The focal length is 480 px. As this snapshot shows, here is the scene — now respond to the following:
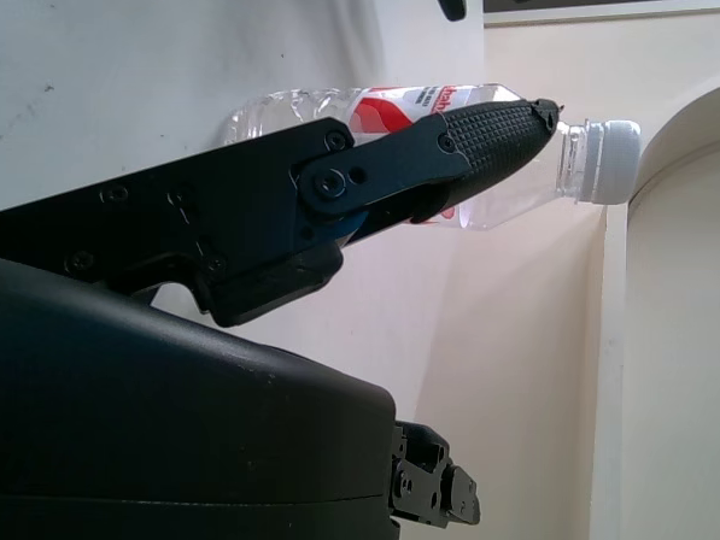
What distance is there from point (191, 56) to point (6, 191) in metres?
0.089

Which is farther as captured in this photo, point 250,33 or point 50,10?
point 250,33

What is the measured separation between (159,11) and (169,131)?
0.041m

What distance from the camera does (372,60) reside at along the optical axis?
374 mm

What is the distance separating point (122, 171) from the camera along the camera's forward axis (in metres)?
0.161

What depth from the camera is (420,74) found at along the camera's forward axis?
0.510 m

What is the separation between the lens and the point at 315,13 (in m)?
0.276

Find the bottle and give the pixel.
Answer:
(513, 199)

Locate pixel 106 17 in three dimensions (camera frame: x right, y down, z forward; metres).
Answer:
(-0.080, -0.079, 0.148)

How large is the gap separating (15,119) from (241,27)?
0.381 feet

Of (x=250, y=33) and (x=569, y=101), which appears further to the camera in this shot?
(x=569, y=101)

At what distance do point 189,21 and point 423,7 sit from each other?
39.0cm

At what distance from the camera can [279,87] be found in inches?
9.75

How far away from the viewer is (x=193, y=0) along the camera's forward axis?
0.182 metres

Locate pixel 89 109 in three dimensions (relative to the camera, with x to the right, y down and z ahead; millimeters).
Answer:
(-84, -50, 146)

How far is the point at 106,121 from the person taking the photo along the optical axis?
5.99 inches

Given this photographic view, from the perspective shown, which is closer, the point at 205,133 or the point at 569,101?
the point at 205,133

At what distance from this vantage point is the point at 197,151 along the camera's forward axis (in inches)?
7.67
